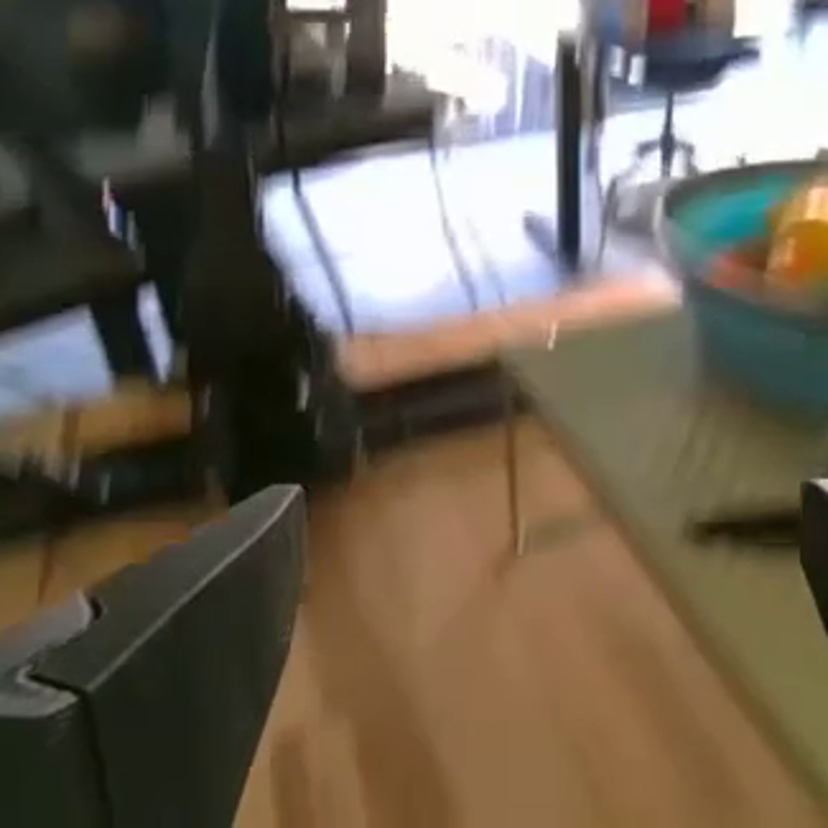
Along the gripper's pointing direction, how far is the fingertip plane from the blue bowl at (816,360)? In mm, please.
=> Approx. 250 mm
Looking at the gripper, is the blue bowl off to its left or its right?
=> Right
